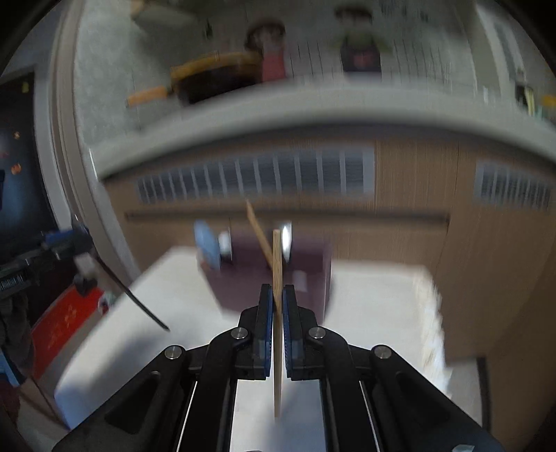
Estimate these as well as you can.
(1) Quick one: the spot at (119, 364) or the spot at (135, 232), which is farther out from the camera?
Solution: The spot at (135, 232)
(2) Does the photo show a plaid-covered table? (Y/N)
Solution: N
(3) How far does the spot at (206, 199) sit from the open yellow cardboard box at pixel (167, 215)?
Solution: No open yellow cardboard box in this image
